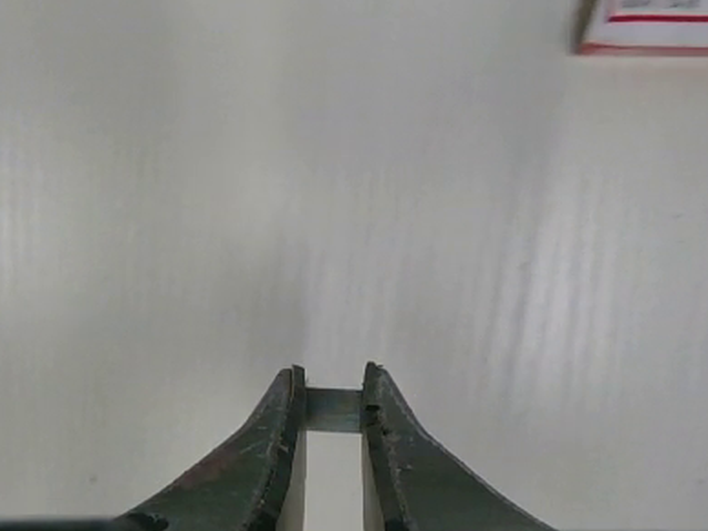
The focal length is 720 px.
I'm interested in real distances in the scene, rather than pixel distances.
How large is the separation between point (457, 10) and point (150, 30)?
0.080 meters

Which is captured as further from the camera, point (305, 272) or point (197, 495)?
point (305, 272)

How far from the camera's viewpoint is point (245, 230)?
0.633ft

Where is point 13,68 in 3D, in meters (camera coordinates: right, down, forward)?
(-0.089, -0.051, 0.187)

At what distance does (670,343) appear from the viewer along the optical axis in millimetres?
199

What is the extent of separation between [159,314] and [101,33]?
0.075 meters

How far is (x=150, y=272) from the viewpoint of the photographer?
19.4 cm

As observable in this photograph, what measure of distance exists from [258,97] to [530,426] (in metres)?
0.117

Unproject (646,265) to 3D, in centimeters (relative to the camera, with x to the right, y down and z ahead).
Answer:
(8.1, 0.0, 19.7)

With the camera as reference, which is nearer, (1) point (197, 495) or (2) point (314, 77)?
(1) point (197, 495)

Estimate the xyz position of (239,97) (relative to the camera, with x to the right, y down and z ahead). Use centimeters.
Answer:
(-3.0, -4.4, 18.9)

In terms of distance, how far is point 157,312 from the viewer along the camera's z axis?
7.67 inches

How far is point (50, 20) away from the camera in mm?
186

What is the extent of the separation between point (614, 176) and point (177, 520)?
158 millimetres

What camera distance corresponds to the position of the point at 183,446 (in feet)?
0.653

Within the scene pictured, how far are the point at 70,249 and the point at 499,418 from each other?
0.127 m

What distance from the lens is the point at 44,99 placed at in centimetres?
18.8

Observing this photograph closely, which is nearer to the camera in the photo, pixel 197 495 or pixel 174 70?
pixel 197 495

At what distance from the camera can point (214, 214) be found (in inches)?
7.57

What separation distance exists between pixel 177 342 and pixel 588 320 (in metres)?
0.114

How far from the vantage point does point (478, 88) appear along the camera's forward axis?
190 millimetres
